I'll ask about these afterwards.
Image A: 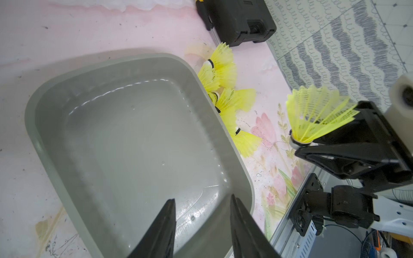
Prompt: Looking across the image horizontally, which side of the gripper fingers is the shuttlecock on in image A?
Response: right

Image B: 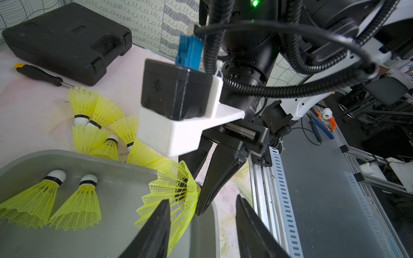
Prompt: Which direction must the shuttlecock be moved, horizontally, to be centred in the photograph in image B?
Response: right

